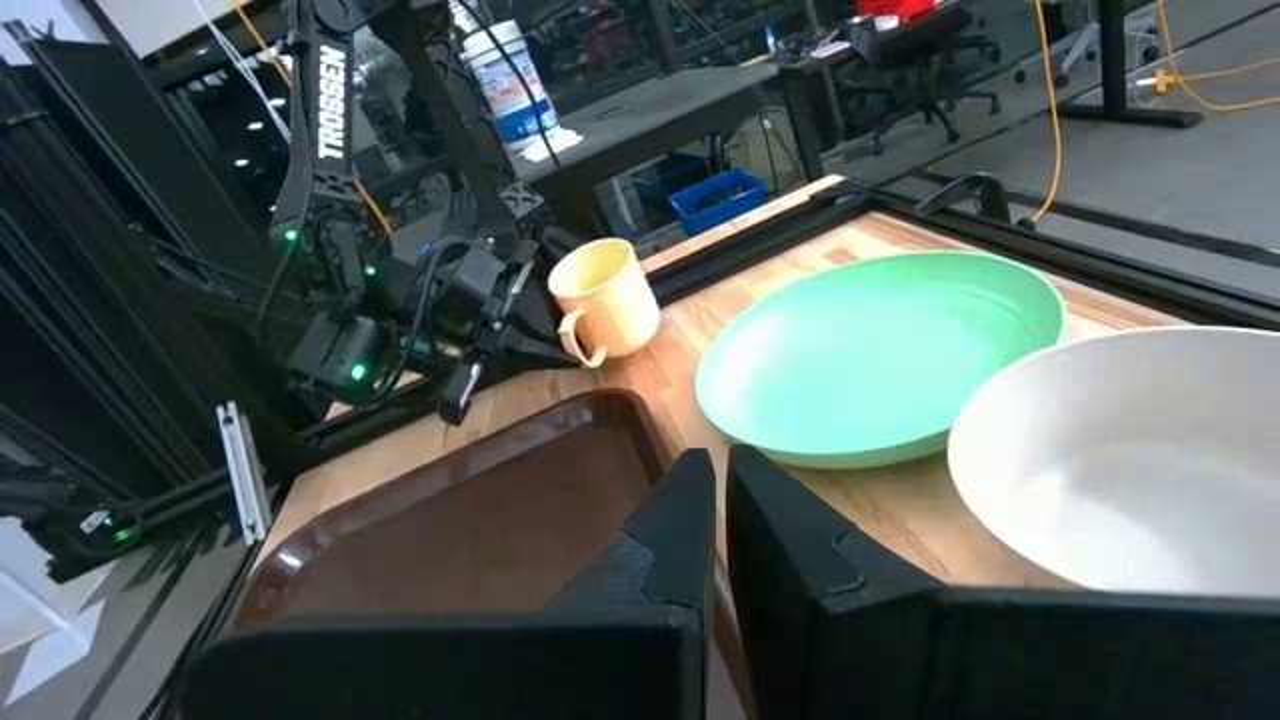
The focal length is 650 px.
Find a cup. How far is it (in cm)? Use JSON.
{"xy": [621, 327], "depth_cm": 61.5}
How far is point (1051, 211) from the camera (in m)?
2.324
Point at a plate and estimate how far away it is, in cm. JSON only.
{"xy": [843, 371], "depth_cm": 49.0}
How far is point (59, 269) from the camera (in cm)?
64.7
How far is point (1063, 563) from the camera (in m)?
0.289
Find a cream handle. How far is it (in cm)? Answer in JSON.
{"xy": [575, 313], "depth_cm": 60.5}
